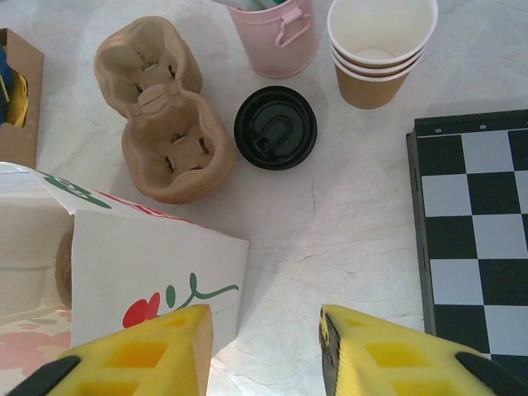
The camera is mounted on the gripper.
If I want the fingers aimed exactly at the pink bucket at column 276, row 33, how do I shift them without going forward?
Answer: 1.4 cm right, 7.9 cm up
Need the left-right offset of the chessboard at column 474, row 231 wrt the fingertips.
Answer: 19.3 cm right
How long is a straight line from the fingertips to the white flowered bag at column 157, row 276?
Answer: 10.8 cm
After a 15 cm push forward along its pointing axis, is the end effector still shy of the brown moulded cup tray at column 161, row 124? Reply YES or NO.
Answer: YES
Does the brown moulded cup tray lie on the left-hand or right-hand side of the gripper?
Answer: left
how much further does the gripper need to advance to be level with the pink bucket
Answer: 30.2 cm
What is the remaining forward travel for the fingers to reach the chessboard?
Answer: 18.3 cm
